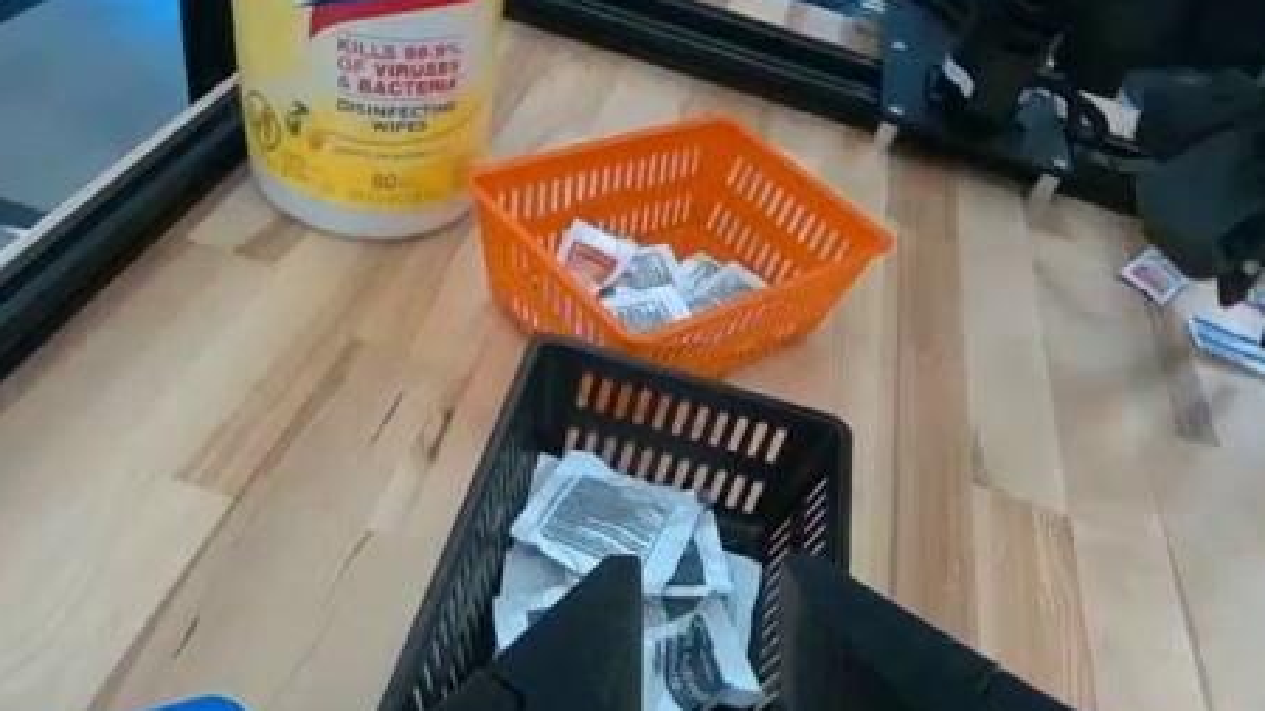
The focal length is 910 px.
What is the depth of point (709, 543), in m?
0.317
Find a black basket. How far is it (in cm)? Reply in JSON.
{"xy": [692, 434], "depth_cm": 32.6}
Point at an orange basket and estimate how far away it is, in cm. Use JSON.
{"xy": [687, 184], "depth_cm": 45.2}
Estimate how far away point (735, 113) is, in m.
0.576
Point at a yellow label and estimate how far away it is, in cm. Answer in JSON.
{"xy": [366, 4], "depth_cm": 33.6}
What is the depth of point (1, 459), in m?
0.301
